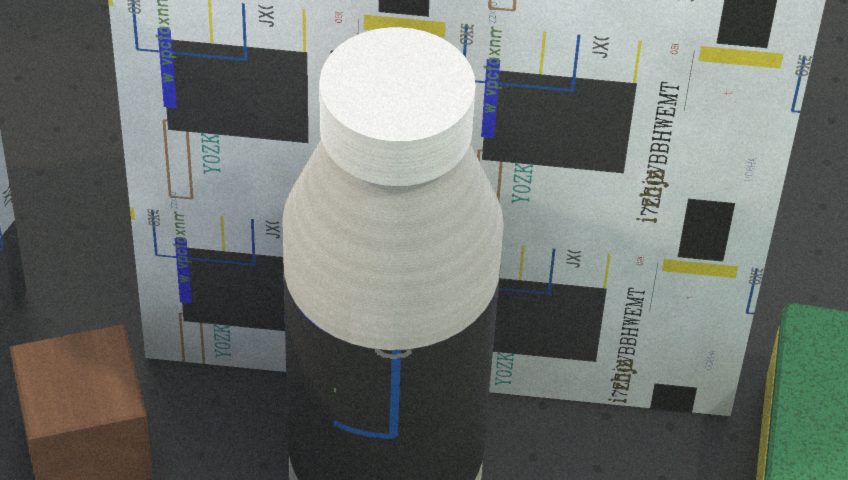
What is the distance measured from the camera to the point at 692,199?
508mm

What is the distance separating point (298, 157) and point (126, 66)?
0.044m

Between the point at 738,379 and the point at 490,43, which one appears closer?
the point at 490,43

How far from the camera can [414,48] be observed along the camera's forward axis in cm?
45.5

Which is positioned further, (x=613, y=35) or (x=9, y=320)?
(x=9, y=320)

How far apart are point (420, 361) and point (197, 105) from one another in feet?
0.245

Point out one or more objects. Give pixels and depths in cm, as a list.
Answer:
- cube [83, 407]: 53.2 cm

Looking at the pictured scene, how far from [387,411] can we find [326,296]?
36mm

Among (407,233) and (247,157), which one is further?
(247,157)

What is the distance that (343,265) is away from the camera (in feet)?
1.524

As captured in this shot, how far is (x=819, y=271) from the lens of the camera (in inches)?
23.58

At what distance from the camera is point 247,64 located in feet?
1.606

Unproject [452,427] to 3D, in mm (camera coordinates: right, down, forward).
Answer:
(6, 41, 507)

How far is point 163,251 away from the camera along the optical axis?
0.541 m

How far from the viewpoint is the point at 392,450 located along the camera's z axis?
50.6 cm

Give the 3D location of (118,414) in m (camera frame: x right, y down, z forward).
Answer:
(-0.070, 0.040, 0.531)

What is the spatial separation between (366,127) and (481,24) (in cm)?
4.5

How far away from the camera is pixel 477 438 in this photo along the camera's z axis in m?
0.524
